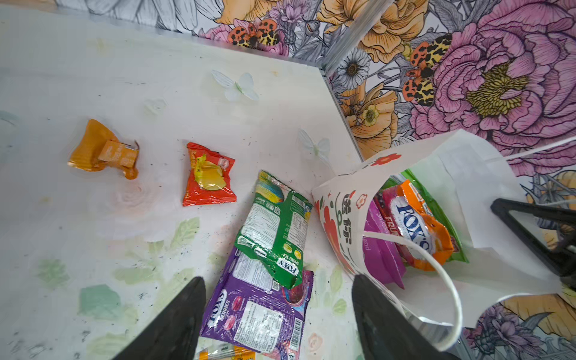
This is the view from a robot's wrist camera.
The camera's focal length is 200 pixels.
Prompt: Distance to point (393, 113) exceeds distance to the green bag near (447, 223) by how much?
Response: about 33.1 centimetres

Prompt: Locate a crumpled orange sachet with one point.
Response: (103, 151)

